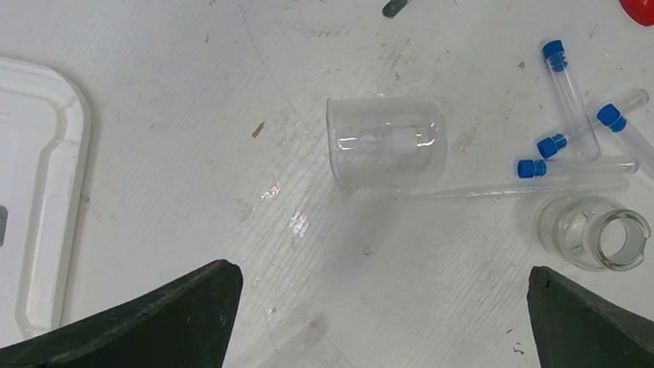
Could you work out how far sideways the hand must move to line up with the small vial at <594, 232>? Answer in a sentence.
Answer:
The left/right displacement of the small vial at <594, 232> relative to the tool tip is 11.2 centimeters right.
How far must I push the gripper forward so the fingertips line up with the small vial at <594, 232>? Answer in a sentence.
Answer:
In the pointing direction, the distance still to close between the jaws and the small vial at <594, 232> is 8.5 centimeters.
